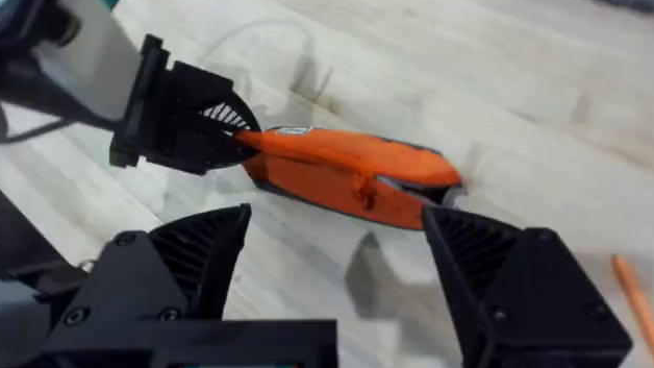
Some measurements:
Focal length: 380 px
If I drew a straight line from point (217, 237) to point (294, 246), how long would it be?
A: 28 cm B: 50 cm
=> A
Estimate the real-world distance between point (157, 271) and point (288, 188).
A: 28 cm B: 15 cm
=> A
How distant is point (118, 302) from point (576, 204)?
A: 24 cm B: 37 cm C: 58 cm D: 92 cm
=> B
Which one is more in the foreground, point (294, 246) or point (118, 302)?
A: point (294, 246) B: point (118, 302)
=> B
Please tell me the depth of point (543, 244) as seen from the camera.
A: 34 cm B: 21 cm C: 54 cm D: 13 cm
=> D
